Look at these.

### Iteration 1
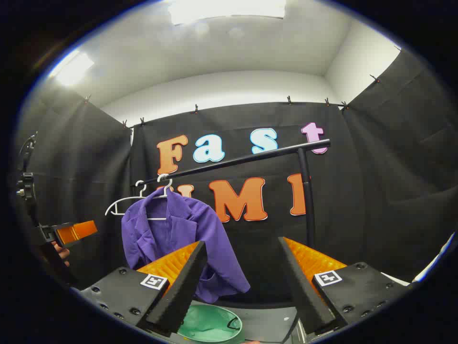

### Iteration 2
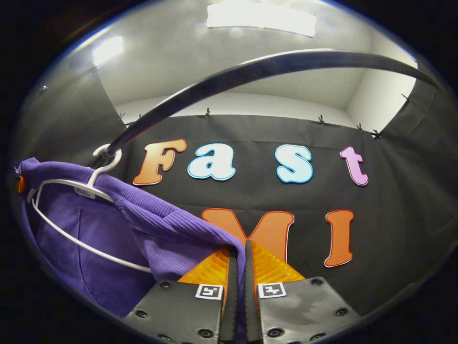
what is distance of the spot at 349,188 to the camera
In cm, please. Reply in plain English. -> The spot at 349,188 sits 56.8 centimeters from the camera.
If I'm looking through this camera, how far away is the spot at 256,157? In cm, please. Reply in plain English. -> The image puts the spot at 256,157 at a depth of 71.0 centimeters.
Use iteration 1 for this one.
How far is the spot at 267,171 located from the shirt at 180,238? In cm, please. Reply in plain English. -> The distance from the spot at 267,171 to the shirt at 180,238 is 72.6 centimeters.
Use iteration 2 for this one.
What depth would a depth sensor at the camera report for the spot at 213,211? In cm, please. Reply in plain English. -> The depth of the spot at 213,211 is 56.9 centimeters.
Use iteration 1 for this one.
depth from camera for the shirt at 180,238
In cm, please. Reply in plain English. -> Along the camera's viewing axis, the shirt at 180,238 is 53.7 centimeters out.
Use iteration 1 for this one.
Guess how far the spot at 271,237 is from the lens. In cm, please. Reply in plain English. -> The spot at 271,237 is at a depth of 87.6 centimeters.
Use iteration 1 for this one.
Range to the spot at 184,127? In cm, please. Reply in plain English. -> The depth of the spot at 184,127 is 129.6 centimeters.
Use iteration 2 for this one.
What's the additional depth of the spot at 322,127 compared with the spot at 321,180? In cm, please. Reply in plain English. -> The extra depth of the spot at 322,127 over the spot at 321,180 is 21.8 centimeters.
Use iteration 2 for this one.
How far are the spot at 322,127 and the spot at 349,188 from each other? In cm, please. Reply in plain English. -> A string stretched from the spot at 322,127 to the spot at 349,188 would measure 50.3 centimeters.
